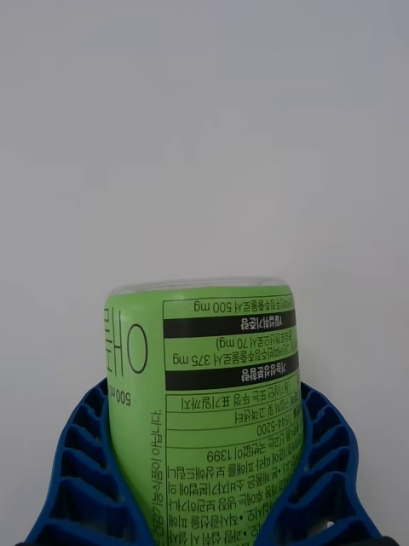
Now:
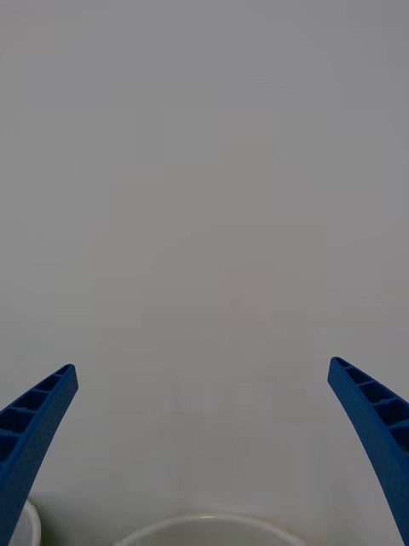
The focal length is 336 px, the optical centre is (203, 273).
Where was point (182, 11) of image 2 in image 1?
out of view
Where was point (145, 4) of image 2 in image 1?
out of view
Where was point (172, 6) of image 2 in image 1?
out of view
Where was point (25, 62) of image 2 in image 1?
out of view
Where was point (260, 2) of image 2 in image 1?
out of view
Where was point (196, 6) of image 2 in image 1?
out of view
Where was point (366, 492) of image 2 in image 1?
out of view
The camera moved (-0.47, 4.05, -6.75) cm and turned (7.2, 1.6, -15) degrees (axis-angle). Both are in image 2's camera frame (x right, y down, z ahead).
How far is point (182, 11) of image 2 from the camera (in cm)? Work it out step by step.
Same point in image 1: out of view, so can't triangulate
Estimated depth ~ 33.0 cm
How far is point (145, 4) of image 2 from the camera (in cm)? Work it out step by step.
Same point in image 1: out of view, so can't triangulate
Estimated depth ~ 33.8 cm
